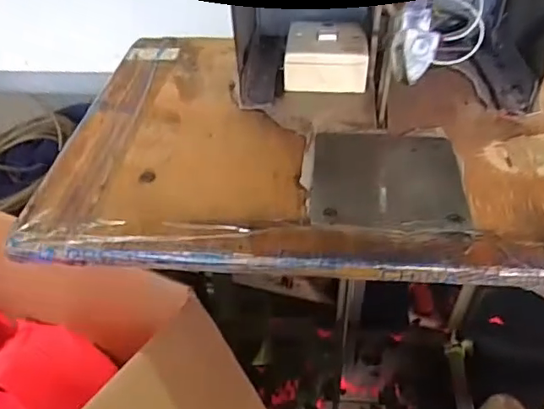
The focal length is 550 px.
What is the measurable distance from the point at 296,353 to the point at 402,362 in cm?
25.6

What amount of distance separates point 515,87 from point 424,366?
0.747m

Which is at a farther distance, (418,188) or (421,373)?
(421,373)

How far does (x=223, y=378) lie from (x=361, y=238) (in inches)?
6.56

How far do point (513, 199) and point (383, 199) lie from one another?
106mm

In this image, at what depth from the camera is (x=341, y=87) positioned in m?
0.576

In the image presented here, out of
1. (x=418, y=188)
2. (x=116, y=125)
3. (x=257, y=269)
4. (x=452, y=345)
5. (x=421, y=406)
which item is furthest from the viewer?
(x=421, y=406)

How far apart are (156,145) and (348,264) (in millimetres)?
223

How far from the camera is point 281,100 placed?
1.876 ft

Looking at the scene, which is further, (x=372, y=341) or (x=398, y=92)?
(x=372, y=341)

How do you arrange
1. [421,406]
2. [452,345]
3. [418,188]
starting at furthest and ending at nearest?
[421,406]
[452,345]
[418,188]

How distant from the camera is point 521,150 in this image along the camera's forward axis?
49.9 cm

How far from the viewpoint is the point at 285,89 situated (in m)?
0.582

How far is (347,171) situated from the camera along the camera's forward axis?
48.0cm

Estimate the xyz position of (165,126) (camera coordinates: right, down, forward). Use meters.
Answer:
(-0.105, -0.077, 0.538)

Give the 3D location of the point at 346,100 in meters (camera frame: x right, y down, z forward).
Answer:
(0.079, -0.110, 0.576)

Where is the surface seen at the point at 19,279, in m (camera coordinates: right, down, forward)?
(-0.302, 0.089, 0.655)

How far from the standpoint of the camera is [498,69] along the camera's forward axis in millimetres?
609

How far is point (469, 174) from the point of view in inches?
18.62

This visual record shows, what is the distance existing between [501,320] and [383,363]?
0.280 metres

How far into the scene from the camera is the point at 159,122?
1.782 ft

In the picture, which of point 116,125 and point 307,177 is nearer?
point 307,177

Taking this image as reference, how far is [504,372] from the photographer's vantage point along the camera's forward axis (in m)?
1.012
